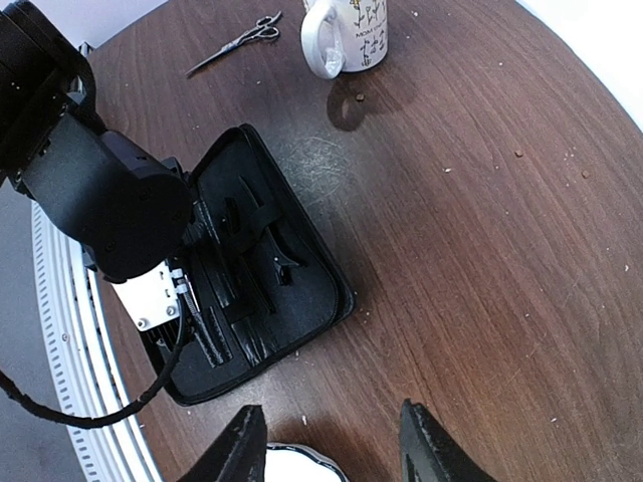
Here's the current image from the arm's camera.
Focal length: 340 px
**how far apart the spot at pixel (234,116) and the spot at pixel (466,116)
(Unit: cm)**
26.6 centimetres.

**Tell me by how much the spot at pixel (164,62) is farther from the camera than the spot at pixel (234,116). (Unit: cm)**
6.1 centimetres.

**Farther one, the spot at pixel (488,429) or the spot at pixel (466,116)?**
The spot at pixel (466,116).

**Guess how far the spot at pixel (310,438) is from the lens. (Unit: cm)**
27.1 centimetres.

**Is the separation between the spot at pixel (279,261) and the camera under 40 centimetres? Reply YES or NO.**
YES.

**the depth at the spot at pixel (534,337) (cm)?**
26.3 centimetres.

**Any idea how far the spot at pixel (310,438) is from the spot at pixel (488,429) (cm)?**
16.1 centimetres.

